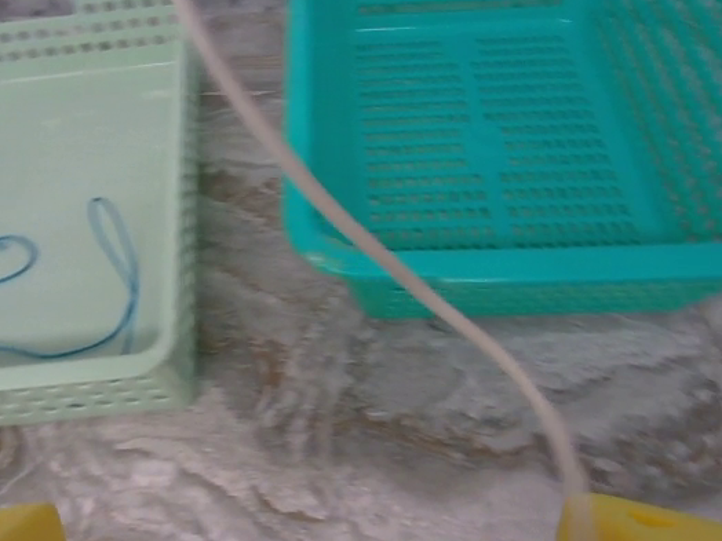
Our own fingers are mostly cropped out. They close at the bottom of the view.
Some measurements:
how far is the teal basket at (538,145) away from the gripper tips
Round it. ~0.37 metres
